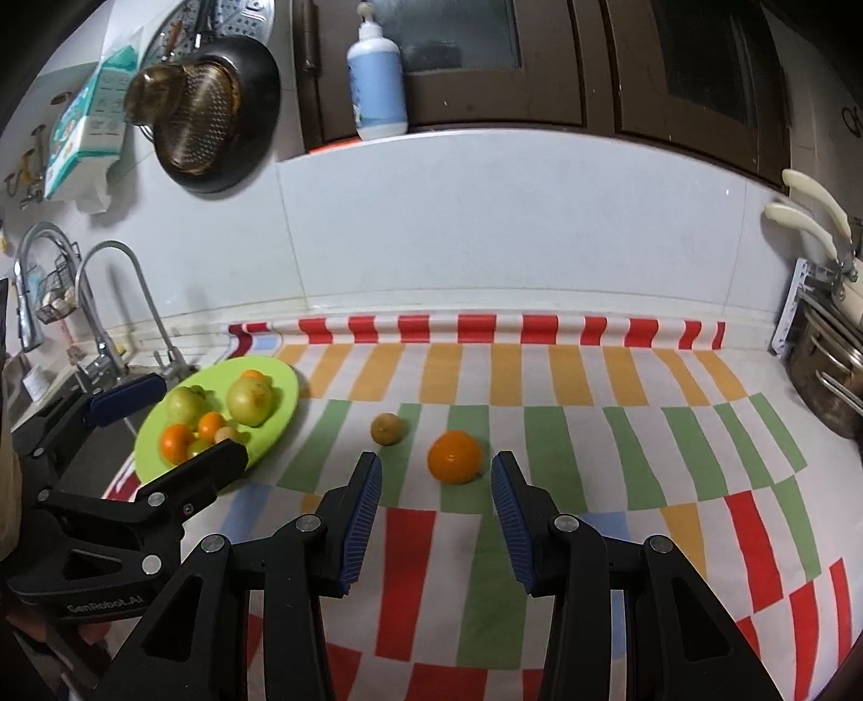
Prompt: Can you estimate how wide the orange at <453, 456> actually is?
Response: 39 millimeters.

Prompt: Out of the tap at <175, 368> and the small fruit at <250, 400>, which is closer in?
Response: The small fruit.

